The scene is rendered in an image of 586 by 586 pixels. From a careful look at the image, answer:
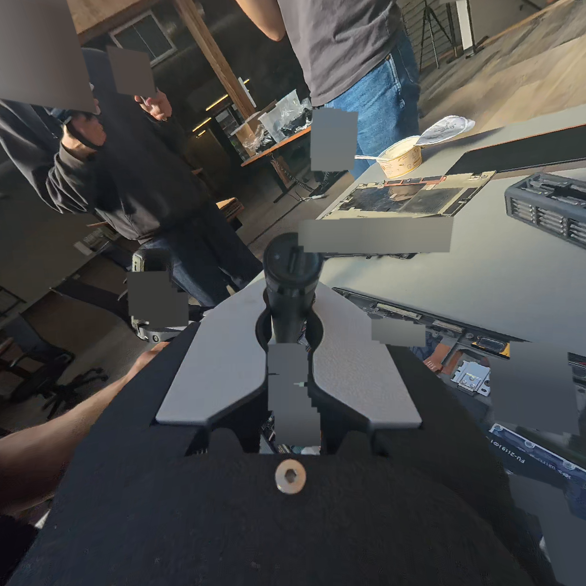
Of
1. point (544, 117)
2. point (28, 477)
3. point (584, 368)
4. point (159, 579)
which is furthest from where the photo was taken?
point (544, 117)

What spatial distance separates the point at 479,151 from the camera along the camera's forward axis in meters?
0.472

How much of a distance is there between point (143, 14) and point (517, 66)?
458.8 centimetres

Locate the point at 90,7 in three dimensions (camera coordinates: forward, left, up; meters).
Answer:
(3.033, 2.370, 3.321)

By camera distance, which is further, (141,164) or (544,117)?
(141,164)

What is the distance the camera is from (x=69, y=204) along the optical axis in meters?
0.886

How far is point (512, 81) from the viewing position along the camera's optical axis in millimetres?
2548

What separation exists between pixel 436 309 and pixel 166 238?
1062 mm

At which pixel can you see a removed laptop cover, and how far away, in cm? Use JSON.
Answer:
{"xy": [408, 193], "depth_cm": 49.9}

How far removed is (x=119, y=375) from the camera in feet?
8.995

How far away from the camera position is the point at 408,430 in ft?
0.202

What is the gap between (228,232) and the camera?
1.323 metres

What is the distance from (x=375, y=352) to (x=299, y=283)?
0.035 m

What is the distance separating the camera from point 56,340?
4.285 metres

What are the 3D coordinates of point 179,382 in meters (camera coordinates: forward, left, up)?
(0.071, 0.032, -0.025)

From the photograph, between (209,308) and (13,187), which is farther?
(13,187)

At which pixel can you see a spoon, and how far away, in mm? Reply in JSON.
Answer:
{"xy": [370, 158], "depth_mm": 605}

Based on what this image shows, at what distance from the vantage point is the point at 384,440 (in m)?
0.060

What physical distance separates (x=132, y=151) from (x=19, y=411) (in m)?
4.039
